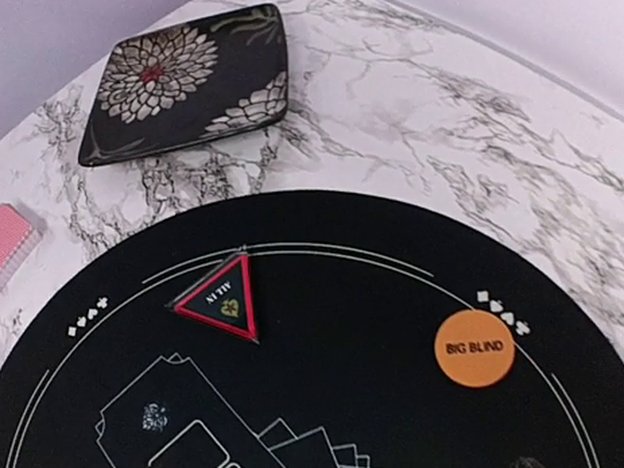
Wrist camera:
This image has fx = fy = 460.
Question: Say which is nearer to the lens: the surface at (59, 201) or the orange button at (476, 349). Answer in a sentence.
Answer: Of the orange button at (476, 349) and the surface at (59, 201), the one nearer the lens is the orange button at (476, 349).

